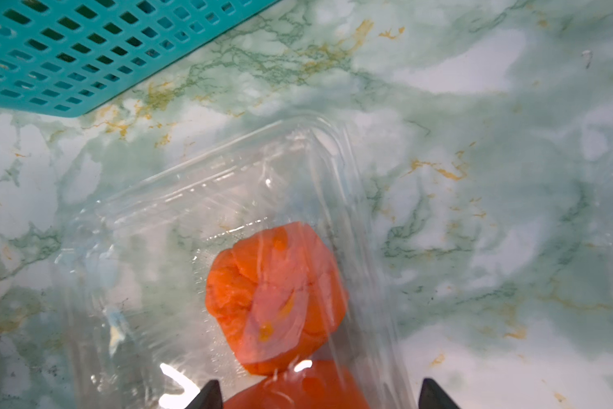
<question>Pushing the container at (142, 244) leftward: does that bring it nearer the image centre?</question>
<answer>no</answer>
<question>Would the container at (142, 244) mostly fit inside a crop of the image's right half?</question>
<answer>no</answer>
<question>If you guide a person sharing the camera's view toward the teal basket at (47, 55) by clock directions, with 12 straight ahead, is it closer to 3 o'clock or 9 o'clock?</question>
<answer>9 o'clock</answer>
